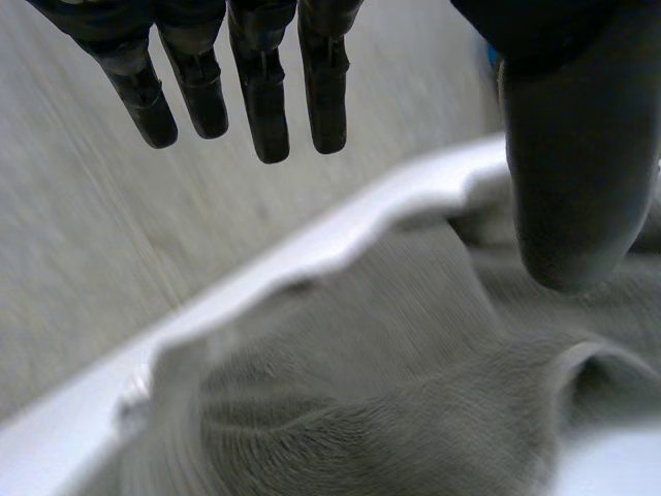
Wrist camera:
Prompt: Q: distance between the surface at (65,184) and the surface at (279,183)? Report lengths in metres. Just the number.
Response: 0.35

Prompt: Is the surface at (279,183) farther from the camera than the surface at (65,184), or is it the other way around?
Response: surface at (279,183)

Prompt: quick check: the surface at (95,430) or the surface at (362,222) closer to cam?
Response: surface at (95,430)

